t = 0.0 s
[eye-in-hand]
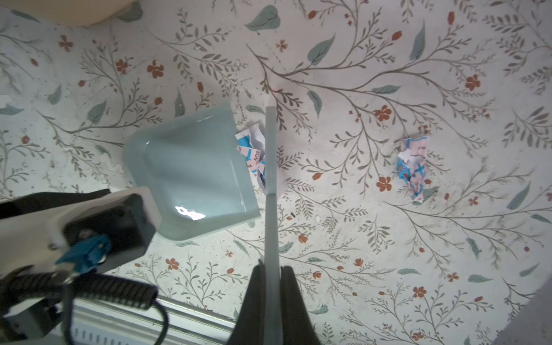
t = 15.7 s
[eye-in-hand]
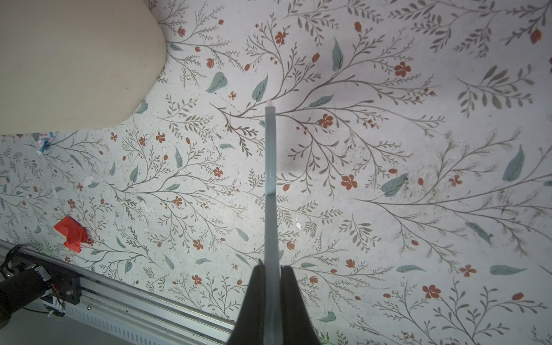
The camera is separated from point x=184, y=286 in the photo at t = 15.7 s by 339 mm.
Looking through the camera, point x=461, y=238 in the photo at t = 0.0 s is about 243 mm away.
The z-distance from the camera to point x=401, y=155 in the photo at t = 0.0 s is 208 mm.
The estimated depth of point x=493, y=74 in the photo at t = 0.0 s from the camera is 195 mm.
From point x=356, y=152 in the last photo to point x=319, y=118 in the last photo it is 58 mm.
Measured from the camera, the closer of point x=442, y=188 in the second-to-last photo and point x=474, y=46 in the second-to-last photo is point x=474, y=46 in the second-to-last photo.
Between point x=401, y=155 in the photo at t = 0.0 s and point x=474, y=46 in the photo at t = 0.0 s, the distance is 116 mm.
